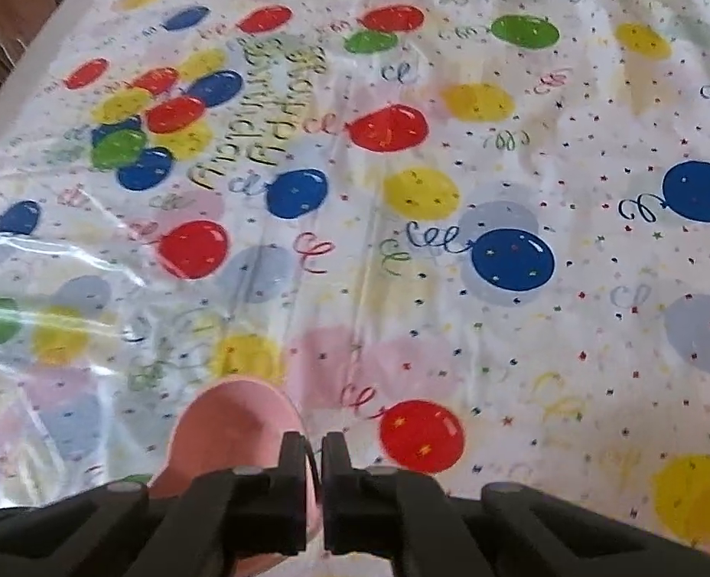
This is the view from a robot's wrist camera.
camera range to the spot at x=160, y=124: 41.4 cm.
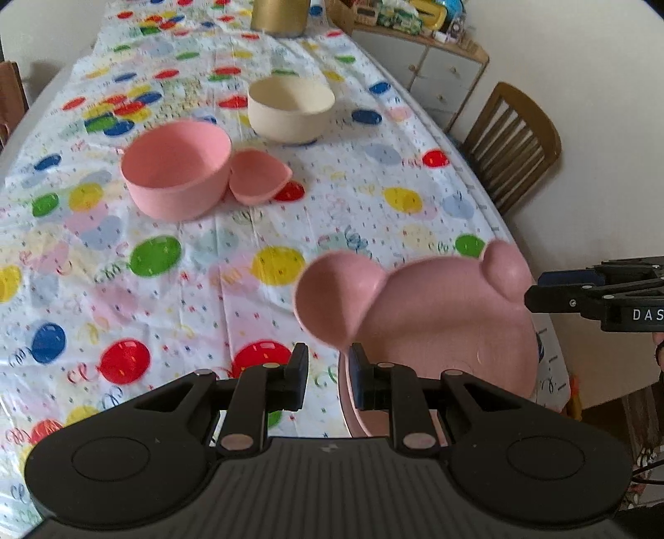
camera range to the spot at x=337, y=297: 22.5 cm.
